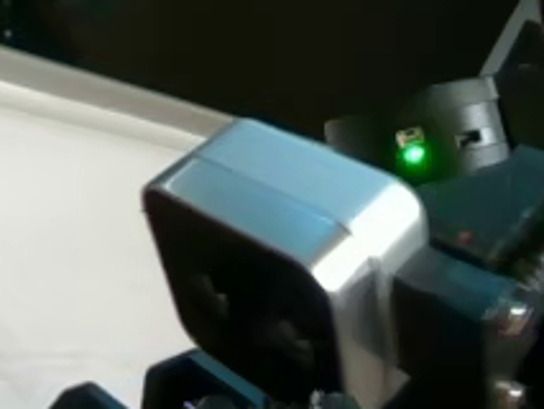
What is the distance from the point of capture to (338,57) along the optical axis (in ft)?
3.37

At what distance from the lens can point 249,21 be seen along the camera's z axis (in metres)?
0.93

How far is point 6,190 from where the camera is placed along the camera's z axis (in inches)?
22.64

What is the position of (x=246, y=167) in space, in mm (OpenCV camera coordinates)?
(-5, -7, 148)

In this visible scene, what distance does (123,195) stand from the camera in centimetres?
64.9

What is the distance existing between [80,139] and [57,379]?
0.23 meters

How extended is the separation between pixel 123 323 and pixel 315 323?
0.61m

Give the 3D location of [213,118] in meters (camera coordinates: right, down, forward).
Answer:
(-0.052, -0.076, 0.726)

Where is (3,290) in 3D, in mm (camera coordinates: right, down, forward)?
(-198, 62, 620)

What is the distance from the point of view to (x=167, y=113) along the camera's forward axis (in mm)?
671

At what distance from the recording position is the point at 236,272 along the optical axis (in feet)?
0.48

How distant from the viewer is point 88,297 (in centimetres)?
68.0

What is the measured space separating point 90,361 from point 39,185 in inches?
7.79

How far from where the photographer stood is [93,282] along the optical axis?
0.68 meters

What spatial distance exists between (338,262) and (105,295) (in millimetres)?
581

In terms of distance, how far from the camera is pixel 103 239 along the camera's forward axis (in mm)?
659
